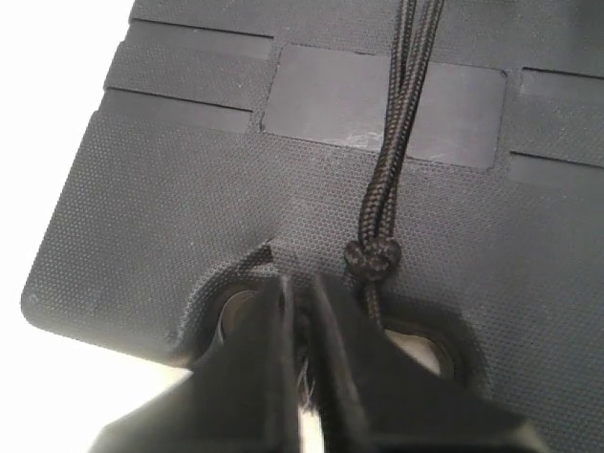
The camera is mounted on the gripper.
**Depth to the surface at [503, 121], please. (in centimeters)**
That's 18.6cm.

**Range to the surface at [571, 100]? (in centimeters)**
It's roughly 18.6cm from the lens.

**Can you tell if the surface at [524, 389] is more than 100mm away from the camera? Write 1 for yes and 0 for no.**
1

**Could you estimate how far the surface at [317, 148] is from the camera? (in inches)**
7.5in, roughly.

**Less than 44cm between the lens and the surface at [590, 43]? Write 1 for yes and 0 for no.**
1

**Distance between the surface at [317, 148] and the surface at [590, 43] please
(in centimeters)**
Looks like 11.8cm.

